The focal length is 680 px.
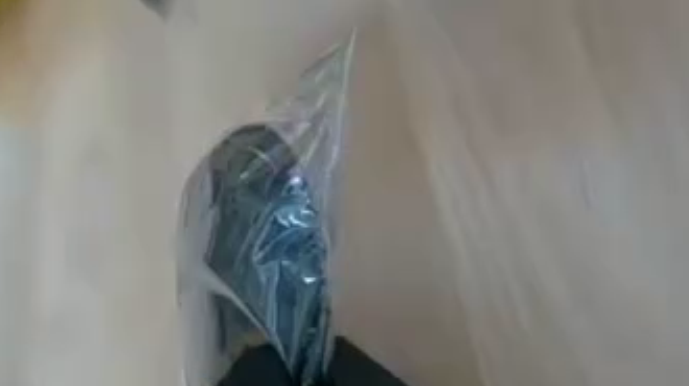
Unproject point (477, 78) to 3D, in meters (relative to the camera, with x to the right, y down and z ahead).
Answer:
(0.034, -0.030, 0.190)

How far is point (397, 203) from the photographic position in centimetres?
18.9

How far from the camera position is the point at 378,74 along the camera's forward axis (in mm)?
211

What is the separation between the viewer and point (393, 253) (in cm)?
18.4

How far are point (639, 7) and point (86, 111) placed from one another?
23.2cm

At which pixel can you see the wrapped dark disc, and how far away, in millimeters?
(264,247), 113 millimeters

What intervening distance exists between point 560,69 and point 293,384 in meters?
0.117

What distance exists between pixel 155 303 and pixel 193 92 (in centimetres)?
8.6

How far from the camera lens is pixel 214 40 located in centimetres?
26.8

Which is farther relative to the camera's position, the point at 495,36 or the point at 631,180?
the point at 495,36

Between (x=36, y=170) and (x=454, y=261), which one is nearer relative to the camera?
(x=454, y=261)

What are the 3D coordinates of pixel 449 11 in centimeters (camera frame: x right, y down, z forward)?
(2.9, -5.2, 20.5)

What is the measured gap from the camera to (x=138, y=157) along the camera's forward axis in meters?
0.269

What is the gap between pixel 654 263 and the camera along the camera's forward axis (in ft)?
0.485

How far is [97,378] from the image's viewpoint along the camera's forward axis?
0.233 metres

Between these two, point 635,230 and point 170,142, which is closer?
point 635,230

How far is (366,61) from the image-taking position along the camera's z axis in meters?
0.216

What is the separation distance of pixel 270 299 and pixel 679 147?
97 millimetres
